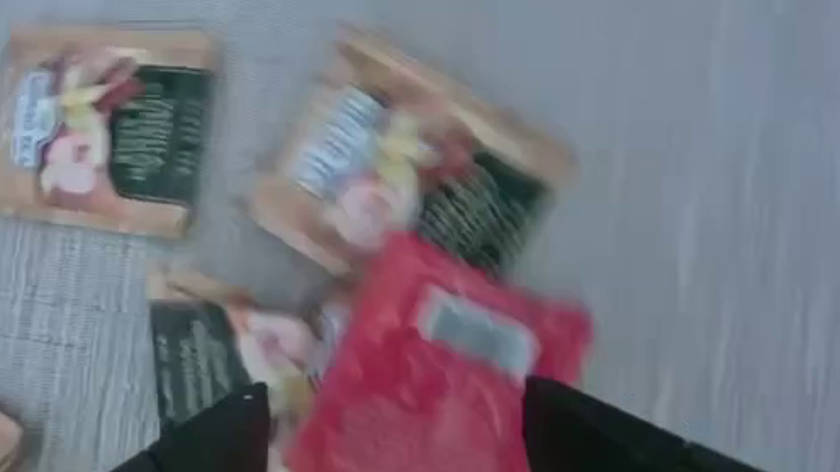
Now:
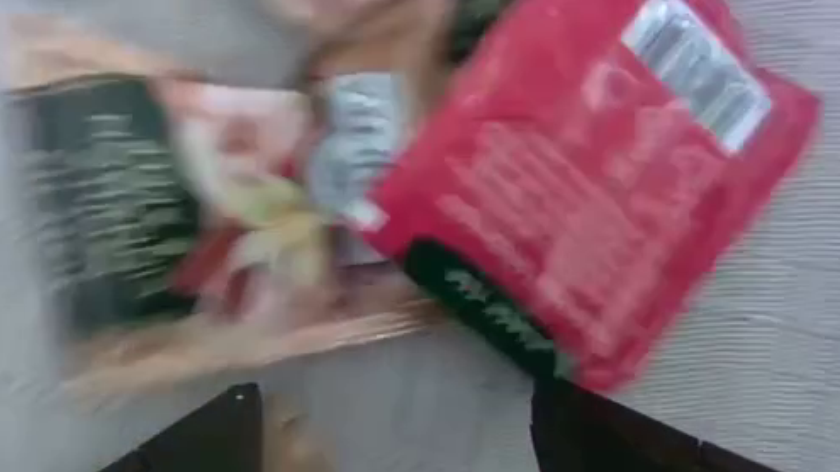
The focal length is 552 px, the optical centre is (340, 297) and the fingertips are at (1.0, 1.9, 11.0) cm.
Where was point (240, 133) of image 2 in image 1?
[270, 340]
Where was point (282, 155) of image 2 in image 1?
[294, 354]
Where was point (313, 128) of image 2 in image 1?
[312, 341]
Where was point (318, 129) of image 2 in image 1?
[315, 342]
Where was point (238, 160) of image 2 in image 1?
[268, 353]
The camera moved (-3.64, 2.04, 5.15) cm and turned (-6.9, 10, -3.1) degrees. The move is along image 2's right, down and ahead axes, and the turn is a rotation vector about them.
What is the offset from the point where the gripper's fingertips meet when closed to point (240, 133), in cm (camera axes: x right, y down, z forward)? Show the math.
Match in image 1: (270, 340)
Lens distortion: small
Corrected for the turn = (270, 340) rotated by (6.9, -10, 3.1) degrees = (168, 267)
Disparity in y = 267 − 133 = 134 px
Pixels from centre = 267 − 297 = -30 px
Depth = (focal length × move down − pixels from centre × move ahead) ÷ disparity = (552 × 2.04 − (-30) × 5.15) ÷ 134 = (1126.08 − (-154.5)) ÷ 134 = 1280.58 ÷ 134 = 9.6 cm
Right of the camera = (x − centre x) × depth ÷ focal length = (240 − 340) × 9.6 ÷ 552 = -1.7 cm
Down from the camera = (y − centre y) × depth ÷ focal length = (133 − 297) × 9.6 ÷ 552 = -2.9 cm
From the fingertips = (right, down, depth) − fingertips = (-1.7, -2.9, 9.6) − (1.0, 1.9, 11.0) = (-2.7, -4.8, -1.4) cm
Between the fingers? no
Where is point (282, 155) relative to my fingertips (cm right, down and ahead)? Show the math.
Match in image 1: (294, 354)
Lens distortion: small
Corrected for the turn = (294, 354) rotated by (6.9, -10, 3.1) degrees = (194, 283)
Disparity in y = 283 − 155 = 128 px
Pixels from centre = 283 − 297 = -14 px
Depth = (focal length × move down − pixels from centre × move ahead) ÷ disparity = (552 × 2.04 − (-14) × 5.15) ÷ 128 = (1126.08 − (-72.1)) ÷ 128 = 1198.18 ÷ 128 = 9.4 cm
Right of the camera = (x − centre x) × depth ÷ focal length = (282 − 340) × 9.4 ÷ 552 = -1.0 cm
Down from the camera = (y − centre y) × depth ÷ focal length = (155 − 297) × 9.4 ÷ 552 = -2.4 cm
From the fingertips = (right, down, depth) − fingertips = (-1.0, -2.4, 9.4) − (1.0, 1.9, 11.0) = (-2.0, -4.3, -1.6) cm
Between the fingers? no
